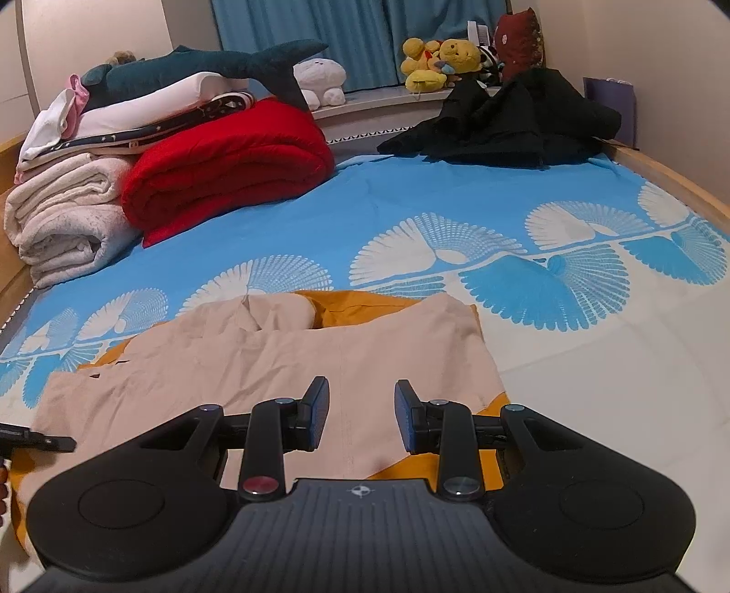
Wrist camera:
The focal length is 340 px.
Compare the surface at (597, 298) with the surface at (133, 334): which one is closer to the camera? surface at (597, 298)
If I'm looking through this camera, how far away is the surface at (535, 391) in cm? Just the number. 29.6
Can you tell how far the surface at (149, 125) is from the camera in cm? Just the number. 72.4
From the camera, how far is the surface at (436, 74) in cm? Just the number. 110.1
